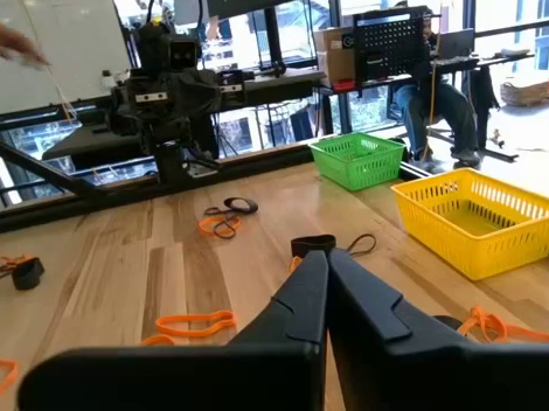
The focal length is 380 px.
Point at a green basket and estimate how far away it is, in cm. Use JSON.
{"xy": [362, 165], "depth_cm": 59.1}
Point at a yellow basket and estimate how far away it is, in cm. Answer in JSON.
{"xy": [487, 223], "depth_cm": 45.0}
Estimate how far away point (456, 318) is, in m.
0.325
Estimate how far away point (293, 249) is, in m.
0.449
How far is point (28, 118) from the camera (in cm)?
276.0
